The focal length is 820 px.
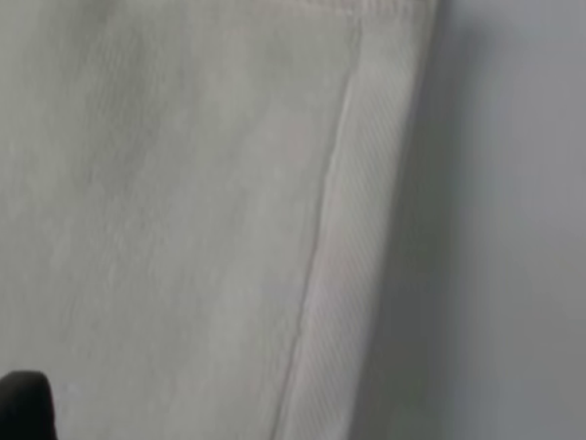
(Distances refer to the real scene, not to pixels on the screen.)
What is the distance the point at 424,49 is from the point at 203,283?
94mm

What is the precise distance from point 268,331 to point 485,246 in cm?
6.9

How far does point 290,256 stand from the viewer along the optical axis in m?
0.241

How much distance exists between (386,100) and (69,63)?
0.092m

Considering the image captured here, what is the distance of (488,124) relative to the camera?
0.239 m

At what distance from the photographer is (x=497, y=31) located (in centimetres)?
23.8

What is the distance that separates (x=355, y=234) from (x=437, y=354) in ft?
0.142

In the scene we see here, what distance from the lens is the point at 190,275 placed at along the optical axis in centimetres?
24.1

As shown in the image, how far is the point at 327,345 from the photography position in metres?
0.242

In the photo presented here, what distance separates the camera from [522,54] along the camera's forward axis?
238 millimetres

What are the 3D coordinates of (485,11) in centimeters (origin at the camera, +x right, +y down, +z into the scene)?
(5.7, -6.2, 23.7)

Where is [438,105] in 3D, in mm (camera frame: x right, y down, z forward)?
(43, -34, 239)

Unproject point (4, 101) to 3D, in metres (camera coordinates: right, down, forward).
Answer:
(-0.082, -0.034, 0.240)

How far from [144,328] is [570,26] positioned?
0.153m

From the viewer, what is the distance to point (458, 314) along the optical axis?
9.53 inches

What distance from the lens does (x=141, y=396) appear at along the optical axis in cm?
24.3

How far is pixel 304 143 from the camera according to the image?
0.784 ft

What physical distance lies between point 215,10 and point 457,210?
0.302 feet
